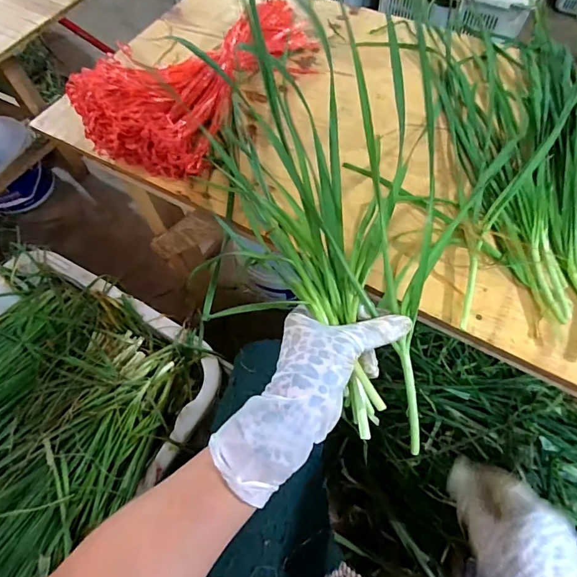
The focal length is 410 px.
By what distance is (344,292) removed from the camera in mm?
332

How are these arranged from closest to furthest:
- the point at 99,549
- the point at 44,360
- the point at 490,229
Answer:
the point at 99,549, the point at 490,229, the point at 44,360

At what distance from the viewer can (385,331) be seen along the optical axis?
1.012 feet

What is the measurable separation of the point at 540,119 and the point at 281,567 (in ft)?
1.940

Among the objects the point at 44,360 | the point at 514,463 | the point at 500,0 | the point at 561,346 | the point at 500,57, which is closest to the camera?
the point at 561,346

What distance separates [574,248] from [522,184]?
0.086 metres

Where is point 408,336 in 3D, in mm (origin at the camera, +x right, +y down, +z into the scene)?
(94, 38, 326)

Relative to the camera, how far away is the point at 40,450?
23.36 inches

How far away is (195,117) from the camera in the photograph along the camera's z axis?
0.501 m

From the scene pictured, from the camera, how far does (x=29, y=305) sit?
76.6cm

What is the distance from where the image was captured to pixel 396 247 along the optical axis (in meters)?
0.441

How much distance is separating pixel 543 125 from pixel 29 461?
81.9cm

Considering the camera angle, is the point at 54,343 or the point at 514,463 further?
the point at 514,463

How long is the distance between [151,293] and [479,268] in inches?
38.71

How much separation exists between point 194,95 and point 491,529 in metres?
0.541

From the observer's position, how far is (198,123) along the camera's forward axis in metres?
0.503

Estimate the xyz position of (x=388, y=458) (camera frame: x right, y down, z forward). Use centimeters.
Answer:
(20.8, 35.3, 87.6)

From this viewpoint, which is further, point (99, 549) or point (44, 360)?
point (44, 360)

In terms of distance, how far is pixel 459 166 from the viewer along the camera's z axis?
0.486m

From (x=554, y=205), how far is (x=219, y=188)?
0.370 metres

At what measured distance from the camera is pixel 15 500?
1.915 feet

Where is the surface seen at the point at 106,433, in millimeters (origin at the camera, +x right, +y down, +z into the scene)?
(-261, 207, 595)

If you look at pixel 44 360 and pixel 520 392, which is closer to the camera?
pixel 44 360
